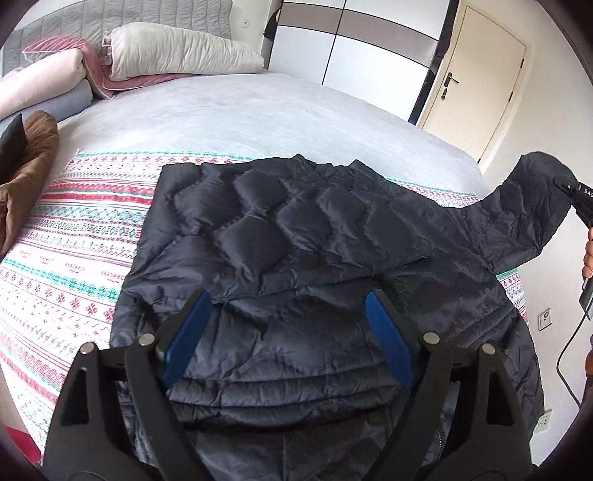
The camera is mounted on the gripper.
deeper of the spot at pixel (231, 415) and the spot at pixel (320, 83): spot at pixel (320, 83)
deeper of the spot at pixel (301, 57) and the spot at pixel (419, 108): spot at pixel (301, 57)
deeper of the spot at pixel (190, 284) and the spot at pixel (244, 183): spot at pixel (244, 183)
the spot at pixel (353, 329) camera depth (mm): 185
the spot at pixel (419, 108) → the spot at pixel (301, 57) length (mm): 1231
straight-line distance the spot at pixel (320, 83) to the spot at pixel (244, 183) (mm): 2142
